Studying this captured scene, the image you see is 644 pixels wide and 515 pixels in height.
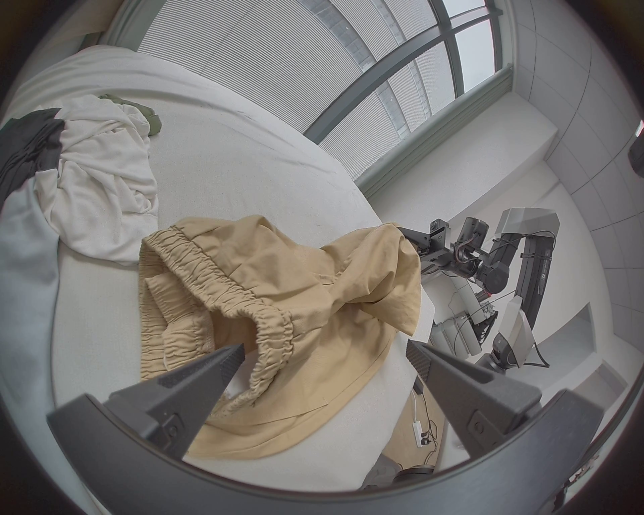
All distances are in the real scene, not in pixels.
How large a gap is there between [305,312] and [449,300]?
2.718 m

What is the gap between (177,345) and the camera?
3.74 inches

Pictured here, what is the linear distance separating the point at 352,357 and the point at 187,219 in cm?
28.4

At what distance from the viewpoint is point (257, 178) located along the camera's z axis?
33.3cm

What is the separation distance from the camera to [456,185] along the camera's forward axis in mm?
1464

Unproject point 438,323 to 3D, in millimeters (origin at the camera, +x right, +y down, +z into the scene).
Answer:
(1699, 938, 2123)

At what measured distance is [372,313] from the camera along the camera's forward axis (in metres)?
0.275

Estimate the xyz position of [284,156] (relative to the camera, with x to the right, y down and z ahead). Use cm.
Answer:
(-12.1, -33.9, 51.9)

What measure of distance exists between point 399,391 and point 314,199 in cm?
51.6

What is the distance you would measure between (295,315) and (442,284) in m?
2.669

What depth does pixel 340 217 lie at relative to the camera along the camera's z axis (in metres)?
0.565

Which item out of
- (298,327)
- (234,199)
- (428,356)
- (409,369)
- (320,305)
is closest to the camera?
(428,356)

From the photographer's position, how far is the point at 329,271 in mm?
293

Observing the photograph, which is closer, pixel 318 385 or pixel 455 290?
pixel 318 385

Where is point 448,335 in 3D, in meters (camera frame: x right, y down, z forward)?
(1.590, 0.966, 1.754)

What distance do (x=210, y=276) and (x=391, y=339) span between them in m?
0.373

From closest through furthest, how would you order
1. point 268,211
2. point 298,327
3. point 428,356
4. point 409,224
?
point 428,356 → point 298,327 → point 268,211 → point 409,224

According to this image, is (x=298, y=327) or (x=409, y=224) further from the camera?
(x=409, y=224)

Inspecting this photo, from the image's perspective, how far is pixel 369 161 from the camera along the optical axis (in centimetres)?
160.1

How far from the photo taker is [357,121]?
1.170 meters

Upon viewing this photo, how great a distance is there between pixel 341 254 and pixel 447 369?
0.854 ft

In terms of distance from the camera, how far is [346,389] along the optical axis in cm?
20.1
